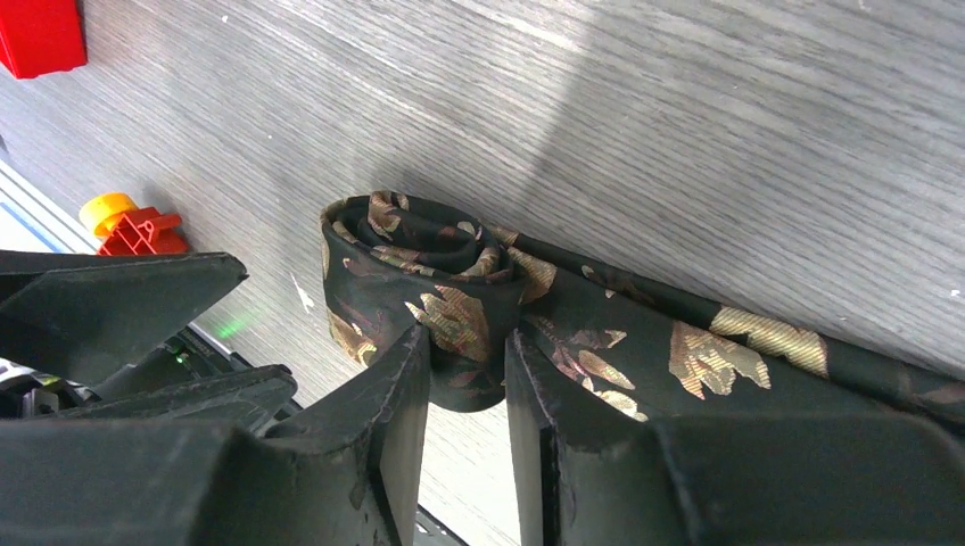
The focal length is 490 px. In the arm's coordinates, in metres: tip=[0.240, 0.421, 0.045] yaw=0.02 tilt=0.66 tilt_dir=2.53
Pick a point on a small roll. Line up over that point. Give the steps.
Small roll: at (415, 274)
Going straight down, the gripper lands at: (466, 338)
Error right in the image ≈ -0.012 m
Error up in the image ≈ 0.022 m
Image right, in the arm's axes = (cos(yaw), sin(yaw)) = (cos(0.02), sin(0.02)) = (1.000, 0.020)
Image up, in the arm's axes = (-sin(yaw), cos(yaw)) = (-0.020, 1.000)
Move = error right * image right + error up * image up = -0.012 * (1.000, 0.020) + 0.022 * (-0.020, 1.000) = (-0.012, 0.022) m
Goal = tip + move = (0.240, 0.421) + (-0.012, 0.022) = (0.228, 0.443) m
Distance to move = sqrt((-0.012)^2 + 0.022^2) = 0.025 m
Lined up before moving (within 0.02 m)? 0.025 >= 0.02, so no
